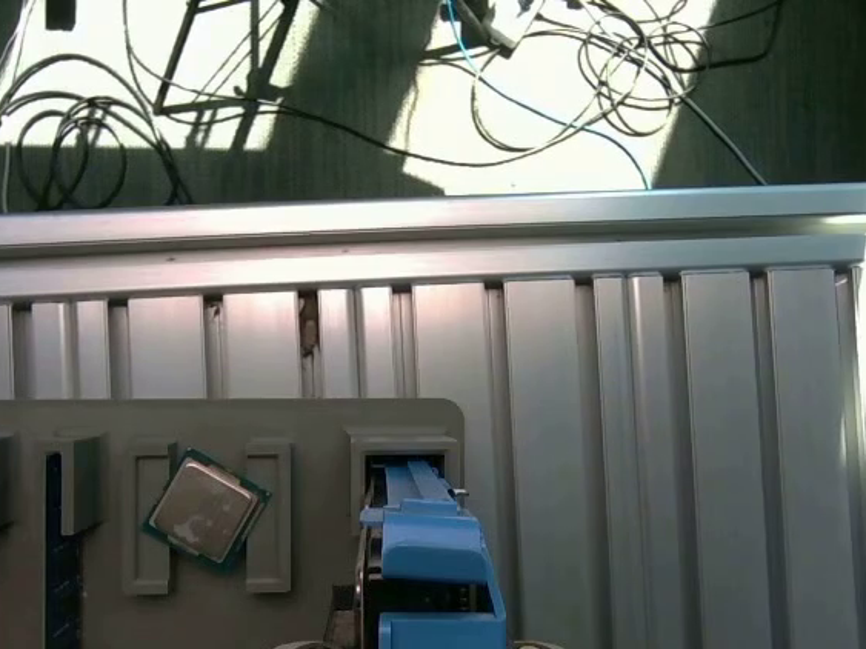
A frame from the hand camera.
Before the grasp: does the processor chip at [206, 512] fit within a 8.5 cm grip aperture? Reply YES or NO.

YES

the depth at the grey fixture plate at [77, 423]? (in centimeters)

24.2 cm

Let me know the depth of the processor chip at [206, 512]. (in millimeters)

236 mm

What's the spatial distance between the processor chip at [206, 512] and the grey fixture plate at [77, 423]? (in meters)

0.064 m

